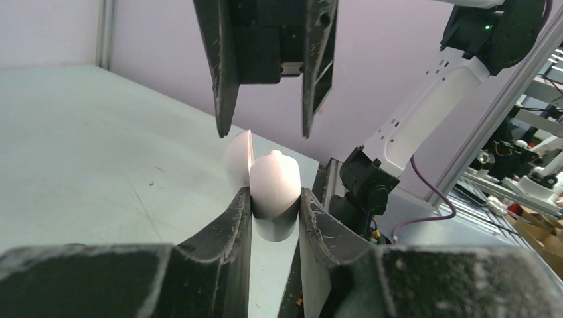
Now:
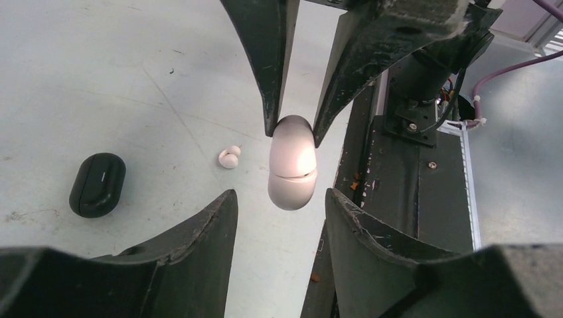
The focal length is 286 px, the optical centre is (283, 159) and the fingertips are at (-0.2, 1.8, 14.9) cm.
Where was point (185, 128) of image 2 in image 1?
[156, 232]
